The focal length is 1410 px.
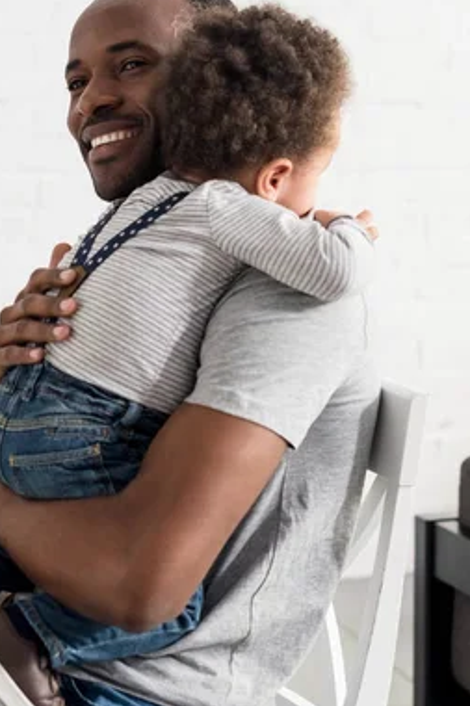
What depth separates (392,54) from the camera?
3406 mm

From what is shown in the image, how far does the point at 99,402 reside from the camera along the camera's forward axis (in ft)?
3.82

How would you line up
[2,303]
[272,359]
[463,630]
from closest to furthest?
[272,359]
[463,630]
[2,303]

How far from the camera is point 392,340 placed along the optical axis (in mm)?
3515

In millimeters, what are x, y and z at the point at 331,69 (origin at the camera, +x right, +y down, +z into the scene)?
(84, -247, 1220)

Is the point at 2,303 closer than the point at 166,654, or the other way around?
the point at 166,654

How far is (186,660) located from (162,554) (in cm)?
15

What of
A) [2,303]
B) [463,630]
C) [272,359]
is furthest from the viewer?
[2,303]

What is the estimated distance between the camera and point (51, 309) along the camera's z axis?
122cm

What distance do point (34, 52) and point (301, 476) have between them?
6.89 feet

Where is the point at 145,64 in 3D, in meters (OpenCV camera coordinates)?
(-0.09, -0.28, 1.34)

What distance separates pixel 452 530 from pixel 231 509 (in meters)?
1.19

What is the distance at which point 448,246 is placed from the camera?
3.52 m

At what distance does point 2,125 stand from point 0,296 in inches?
15.0

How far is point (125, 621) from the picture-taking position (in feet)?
3.56

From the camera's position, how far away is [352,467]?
49.5 inches

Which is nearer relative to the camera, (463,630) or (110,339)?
(110,339)

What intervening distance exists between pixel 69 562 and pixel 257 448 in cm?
17

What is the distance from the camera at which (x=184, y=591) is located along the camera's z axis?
42.6 inches

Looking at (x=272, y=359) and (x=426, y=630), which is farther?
(x=426, y=630)

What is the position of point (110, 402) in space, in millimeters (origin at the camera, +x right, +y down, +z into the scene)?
(-103, 41, 1163)

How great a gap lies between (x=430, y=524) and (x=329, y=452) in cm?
108

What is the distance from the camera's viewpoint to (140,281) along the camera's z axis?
3.86 ft
